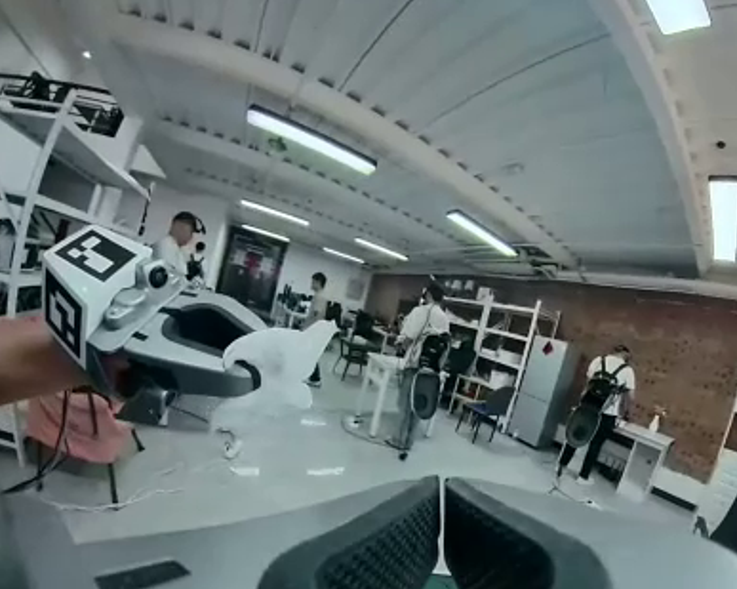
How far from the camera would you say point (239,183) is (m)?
~6.802m.
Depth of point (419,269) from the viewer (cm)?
~732.6cm.
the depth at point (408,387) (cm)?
~311.9cm.
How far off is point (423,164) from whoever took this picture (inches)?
~131.3in.
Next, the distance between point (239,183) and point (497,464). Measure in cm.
~772.4cm.
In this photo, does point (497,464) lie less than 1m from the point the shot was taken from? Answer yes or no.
No.
